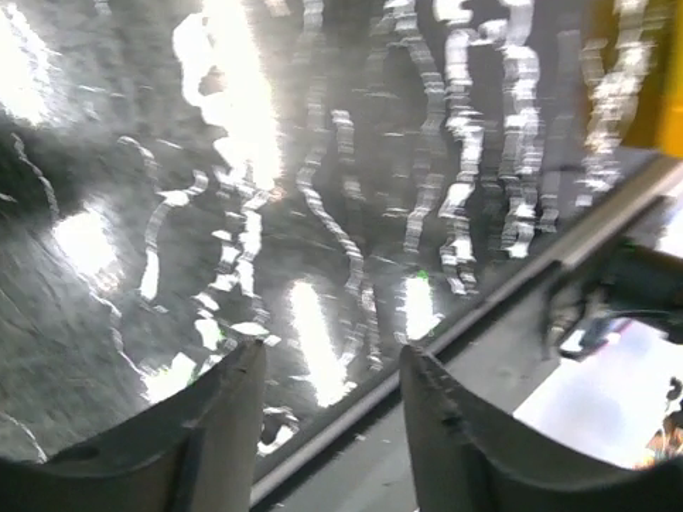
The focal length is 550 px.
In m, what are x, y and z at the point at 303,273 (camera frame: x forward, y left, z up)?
(0.254, 0.018, -0.008)

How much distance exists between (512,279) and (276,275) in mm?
222

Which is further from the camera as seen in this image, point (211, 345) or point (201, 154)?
point (211, 345)

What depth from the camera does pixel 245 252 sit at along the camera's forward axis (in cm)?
22.8

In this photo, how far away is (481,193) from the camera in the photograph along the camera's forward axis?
32.9 cm

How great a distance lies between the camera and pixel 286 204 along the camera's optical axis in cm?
23.4

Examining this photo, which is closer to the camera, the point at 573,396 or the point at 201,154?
the point at 201,154

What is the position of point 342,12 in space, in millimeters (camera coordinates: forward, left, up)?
(221, -1, 96)

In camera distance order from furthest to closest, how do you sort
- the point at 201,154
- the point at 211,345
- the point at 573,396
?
1. the point at 573,396
2. the point at 211,345
3. the point at 201,154

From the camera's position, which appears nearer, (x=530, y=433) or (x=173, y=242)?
(x=530, y=433)

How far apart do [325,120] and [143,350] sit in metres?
0.118

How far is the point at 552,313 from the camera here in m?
0.442

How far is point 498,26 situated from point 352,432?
0.785 feet

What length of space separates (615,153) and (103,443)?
0.449m

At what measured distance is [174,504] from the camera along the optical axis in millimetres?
71

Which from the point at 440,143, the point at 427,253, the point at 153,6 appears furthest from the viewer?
the point at 427,253

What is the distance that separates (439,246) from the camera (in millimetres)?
319

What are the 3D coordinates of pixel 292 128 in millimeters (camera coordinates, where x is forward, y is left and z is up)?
(223, 20, 51)

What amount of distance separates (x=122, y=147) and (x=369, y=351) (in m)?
0.180

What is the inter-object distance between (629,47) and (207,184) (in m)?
0.333

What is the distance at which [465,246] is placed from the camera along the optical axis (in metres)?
0.338

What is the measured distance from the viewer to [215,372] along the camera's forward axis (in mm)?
115

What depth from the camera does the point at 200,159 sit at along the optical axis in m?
0.201
